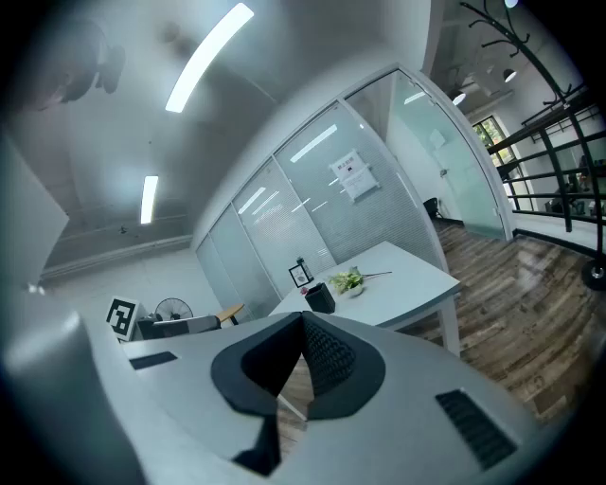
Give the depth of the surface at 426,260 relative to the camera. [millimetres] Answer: Looks like 1225 mm.
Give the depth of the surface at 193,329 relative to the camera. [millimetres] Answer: Looks like 164 mm.
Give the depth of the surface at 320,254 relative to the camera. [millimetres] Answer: Looks like 1749 mm.
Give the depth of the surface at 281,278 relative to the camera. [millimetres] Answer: Looks like 2115 mm.
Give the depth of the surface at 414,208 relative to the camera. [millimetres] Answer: Looks like 1205 mm.
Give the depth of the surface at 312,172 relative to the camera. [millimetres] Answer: Looks like 1603 mm.
